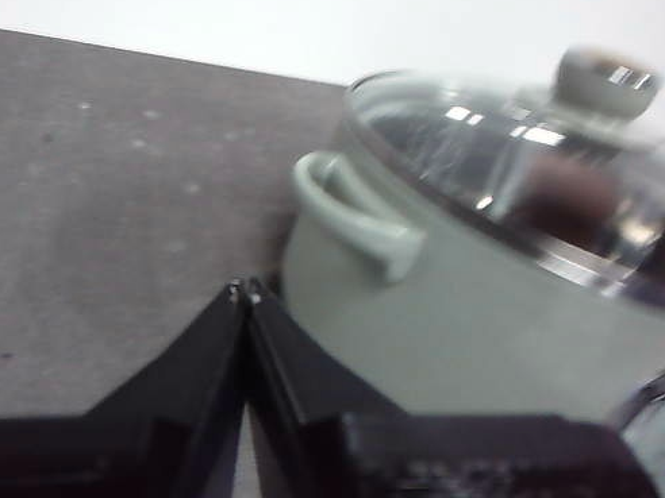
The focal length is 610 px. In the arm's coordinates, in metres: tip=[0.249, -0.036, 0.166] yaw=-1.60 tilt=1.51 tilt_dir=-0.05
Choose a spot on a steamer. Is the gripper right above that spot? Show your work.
Steamer: at (437, 282)
Spot straight below the gripper: below the image
Gap right in the image ≈ 0.093 m
Gap up in the image ≈ 0.101 m
Image right, in the arm's axes = (cos(yaw), sin(yaw)) = (cos(-1.60), sin(-1.60)) = (-0.029, -1.000)
Image up, in the arm's axes = (-sin(yaw), cos(yaw)) = (1.000, -0.029)
Move = gap right · image right + gap up · image up = 0.093 · (-0.029, -1.000) + 0.101 · (1.000, -0.029) = (0.098, -0.096) m
New position = tip + move = (0.249, -0.036) + (0.098, -0.096) = (0.347, -0.132) m
Length of the move = √(0.098² + (-0.096)²) = 0.137 m
Lined up (within 0.02 m)? 0.137 ≥ 0.02, so no
